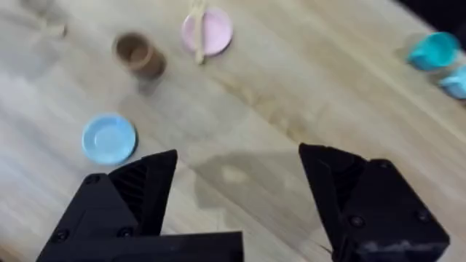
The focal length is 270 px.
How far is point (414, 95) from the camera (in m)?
0.451
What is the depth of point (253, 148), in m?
0.425
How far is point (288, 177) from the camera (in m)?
0.424
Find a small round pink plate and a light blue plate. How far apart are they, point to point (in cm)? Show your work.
Small round pink plate: at (217, 29), depth: about 43.7 cm
Light blue plate: at (109, 134), depth: about 41.1 cm
Gap in the image plane: about 23.8 cm
Depth gap = 43.7 - 41.1 = 2.6 cm
Straight-line distance = sqrt(gap in the image plane^2 + depth gap^2) = sqrt(23.8^2 + 2.6^2) = 23.9 cm
